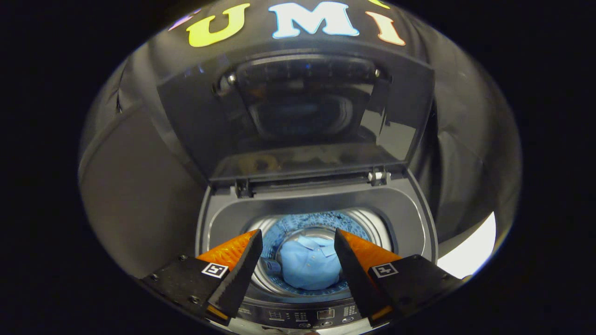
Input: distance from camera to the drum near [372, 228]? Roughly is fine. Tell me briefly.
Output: 244 millimetres from the camera.
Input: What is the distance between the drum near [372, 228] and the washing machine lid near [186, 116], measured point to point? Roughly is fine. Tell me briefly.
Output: That's roughly 362 millimetres.
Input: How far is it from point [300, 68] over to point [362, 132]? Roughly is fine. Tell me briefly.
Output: About 122 millimetres, straight-line.
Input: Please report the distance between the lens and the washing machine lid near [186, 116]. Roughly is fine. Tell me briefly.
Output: Roughly 145 millimetres.
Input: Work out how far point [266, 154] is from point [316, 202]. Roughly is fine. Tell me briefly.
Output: Roughly 124 millimetres.
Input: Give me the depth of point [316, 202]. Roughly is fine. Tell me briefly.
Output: 256 millimetres.
